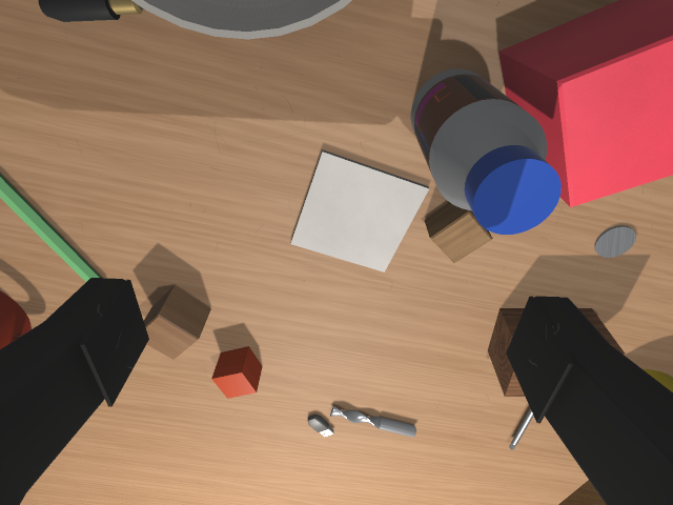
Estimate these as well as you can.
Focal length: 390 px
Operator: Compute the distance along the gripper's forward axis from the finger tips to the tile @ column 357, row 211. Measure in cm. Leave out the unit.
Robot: 15.7
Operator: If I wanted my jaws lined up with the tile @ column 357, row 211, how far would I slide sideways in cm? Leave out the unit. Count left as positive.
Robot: -1.3
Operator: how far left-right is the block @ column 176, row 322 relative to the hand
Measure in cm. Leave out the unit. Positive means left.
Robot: 11.7
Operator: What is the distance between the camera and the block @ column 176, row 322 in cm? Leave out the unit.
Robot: 28.8
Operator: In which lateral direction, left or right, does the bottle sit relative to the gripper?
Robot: right
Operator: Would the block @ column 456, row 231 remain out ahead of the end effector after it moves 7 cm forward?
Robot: Yes
